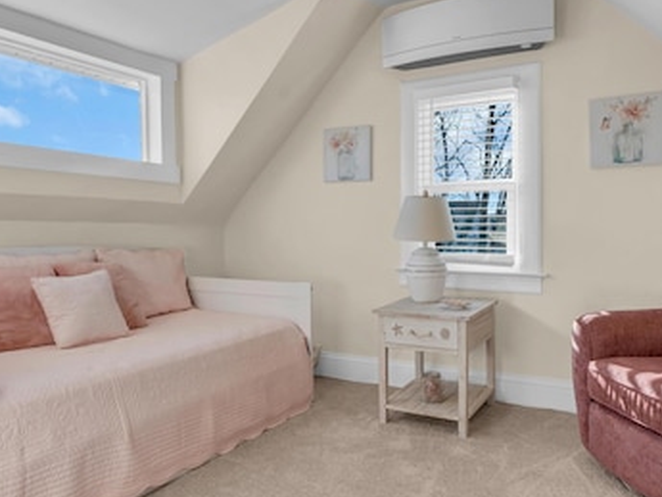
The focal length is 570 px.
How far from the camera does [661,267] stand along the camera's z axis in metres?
2.83

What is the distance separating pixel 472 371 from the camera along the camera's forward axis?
3.30 metres

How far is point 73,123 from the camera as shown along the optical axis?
3217mm

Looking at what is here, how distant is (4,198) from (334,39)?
6.62 feet

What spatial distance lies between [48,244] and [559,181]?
9.28 ft

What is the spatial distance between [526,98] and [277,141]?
1624 mm

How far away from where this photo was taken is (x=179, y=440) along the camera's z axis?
2316 mm

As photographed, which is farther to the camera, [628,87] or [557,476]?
[628,87]

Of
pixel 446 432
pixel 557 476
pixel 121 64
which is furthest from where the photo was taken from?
pixel 121 64

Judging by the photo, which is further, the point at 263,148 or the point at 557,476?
the point at 263,148

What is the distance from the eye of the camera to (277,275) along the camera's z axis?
401cm

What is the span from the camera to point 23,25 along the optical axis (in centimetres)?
279

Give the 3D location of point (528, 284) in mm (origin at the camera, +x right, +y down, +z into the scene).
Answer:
(1101, 201, 3152)

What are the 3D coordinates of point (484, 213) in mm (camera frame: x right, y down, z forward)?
(896, -202, 3302)

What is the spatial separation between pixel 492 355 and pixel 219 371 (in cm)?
152

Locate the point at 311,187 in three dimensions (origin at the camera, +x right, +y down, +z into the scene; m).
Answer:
(-0.13, -0.41, 3.82)

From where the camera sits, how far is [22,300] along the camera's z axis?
2.54 m

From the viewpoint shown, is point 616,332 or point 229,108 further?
point 229,108

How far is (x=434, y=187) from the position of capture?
3418 mm

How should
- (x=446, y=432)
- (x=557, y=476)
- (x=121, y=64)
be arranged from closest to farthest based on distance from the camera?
(x=557, y=476) < (x=446, y=432) < (x=121, y=64)

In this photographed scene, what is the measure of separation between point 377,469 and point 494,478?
1.55ft

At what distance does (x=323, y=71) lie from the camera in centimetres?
361

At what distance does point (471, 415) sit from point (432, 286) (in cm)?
68
